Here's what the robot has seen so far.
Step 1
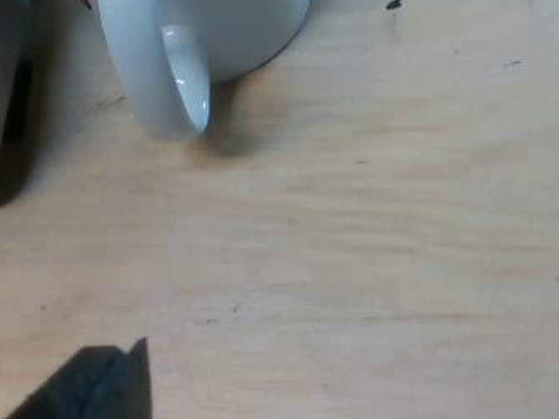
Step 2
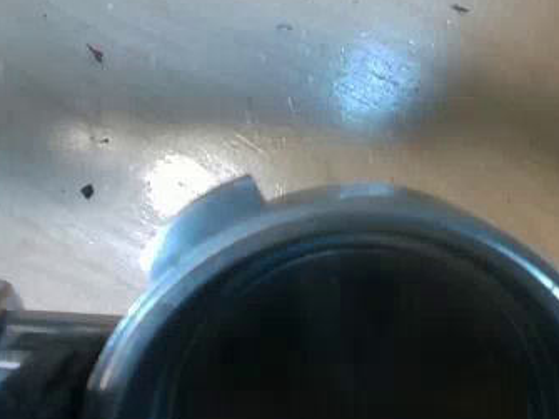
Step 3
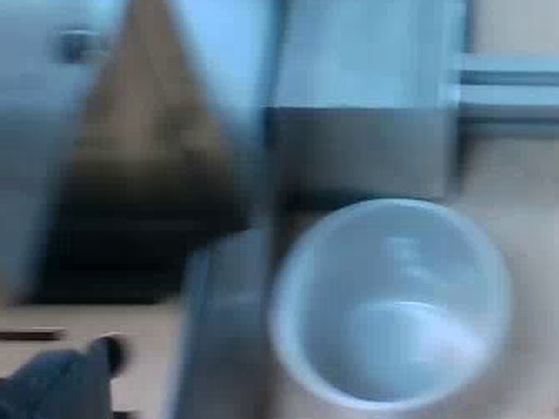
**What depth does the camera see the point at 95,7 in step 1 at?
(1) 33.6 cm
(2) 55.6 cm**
1

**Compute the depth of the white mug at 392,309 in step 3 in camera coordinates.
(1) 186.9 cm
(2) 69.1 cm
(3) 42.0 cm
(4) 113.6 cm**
3

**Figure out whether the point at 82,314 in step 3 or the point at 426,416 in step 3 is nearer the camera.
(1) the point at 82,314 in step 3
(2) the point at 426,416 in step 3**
2

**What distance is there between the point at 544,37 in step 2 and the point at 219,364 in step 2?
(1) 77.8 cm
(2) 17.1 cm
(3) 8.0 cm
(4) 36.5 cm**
2

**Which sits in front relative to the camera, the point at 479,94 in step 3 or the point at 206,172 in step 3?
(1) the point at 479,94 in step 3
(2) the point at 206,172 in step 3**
2

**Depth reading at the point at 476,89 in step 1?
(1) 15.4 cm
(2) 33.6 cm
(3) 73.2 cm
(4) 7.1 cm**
2

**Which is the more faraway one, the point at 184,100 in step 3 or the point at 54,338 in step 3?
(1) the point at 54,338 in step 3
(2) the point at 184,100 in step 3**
1

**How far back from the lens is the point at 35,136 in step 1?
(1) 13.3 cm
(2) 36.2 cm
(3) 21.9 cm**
2

